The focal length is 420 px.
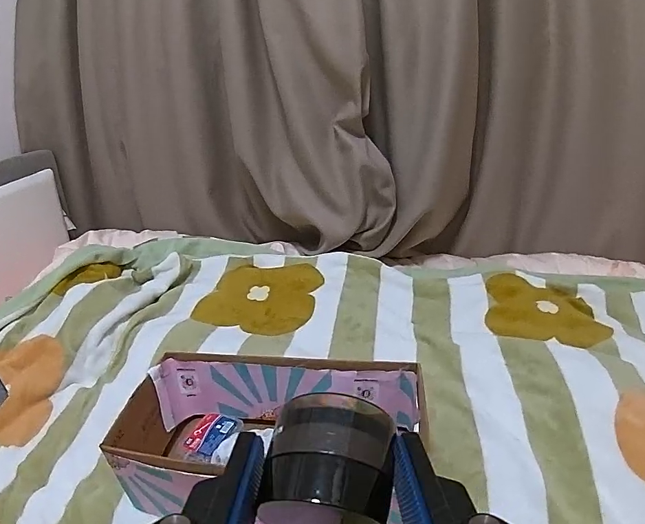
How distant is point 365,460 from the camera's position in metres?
0.092

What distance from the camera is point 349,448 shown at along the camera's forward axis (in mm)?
93

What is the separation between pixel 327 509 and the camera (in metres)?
0.084

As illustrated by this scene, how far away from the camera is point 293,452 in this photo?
0.094m
